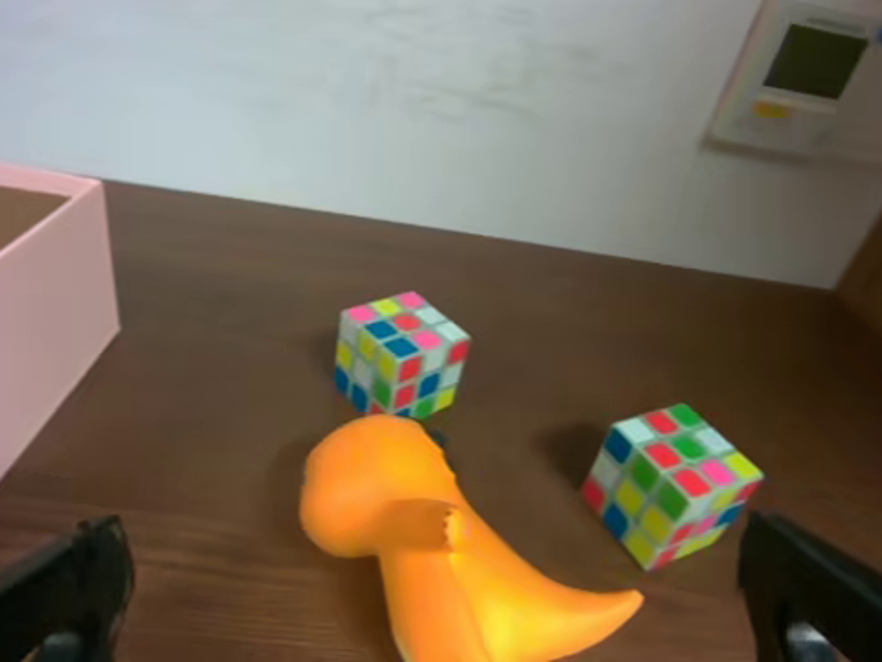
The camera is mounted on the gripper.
To reach the multicoloured cube at (671, 484), the hand has to go right.
Along the tool axis, the multicoloured cube at (671, 484) sits beyond the tool tip by 15.7 cm.
